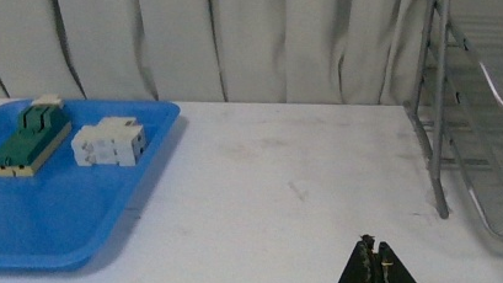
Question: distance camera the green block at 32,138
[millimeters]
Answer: Estimated at 595 millimeters.

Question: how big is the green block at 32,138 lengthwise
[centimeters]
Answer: Around 11.8 centimeters, longest side.

